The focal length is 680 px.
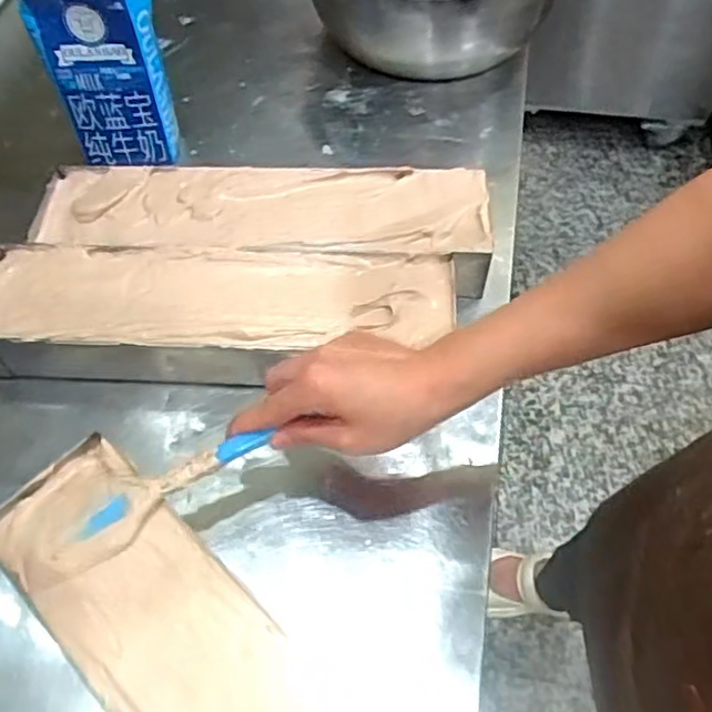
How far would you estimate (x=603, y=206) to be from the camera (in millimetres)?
1775

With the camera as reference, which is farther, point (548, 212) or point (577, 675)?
point (548, 212)

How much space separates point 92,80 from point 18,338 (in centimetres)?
27.3

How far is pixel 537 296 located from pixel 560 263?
1.36 meters

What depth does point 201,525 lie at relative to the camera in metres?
0.51

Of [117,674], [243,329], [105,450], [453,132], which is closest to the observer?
[117,674]

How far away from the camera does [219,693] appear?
15.29 inches

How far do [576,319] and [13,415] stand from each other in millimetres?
456

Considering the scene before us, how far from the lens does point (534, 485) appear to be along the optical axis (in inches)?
54.07

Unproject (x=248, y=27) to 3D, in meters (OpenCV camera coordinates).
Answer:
(-0.143, -0.440, 0.887)

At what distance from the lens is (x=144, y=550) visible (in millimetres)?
435

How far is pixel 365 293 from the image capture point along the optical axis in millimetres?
547

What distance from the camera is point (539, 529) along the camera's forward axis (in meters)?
1.31

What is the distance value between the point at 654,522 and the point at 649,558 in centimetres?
3.6

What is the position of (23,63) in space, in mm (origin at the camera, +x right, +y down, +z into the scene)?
(-445, -391, 879)

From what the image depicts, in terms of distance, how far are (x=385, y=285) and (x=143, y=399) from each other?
0.22 metres

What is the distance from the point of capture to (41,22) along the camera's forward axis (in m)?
0.59

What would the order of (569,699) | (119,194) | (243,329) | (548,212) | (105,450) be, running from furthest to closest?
1. (548,212)
2. (569,699)
3. (119,194)
4. (243,329)
5. (105,450)

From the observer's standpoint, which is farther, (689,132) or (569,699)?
(689,132)

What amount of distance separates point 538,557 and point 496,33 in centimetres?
87.9

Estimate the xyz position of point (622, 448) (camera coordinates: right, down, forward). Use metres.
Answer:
(0.538, 0.185, 1.402)

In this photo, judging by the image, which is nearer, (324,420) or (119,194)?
(324,420)

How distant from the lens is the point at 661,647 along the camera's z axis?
1.536 feet
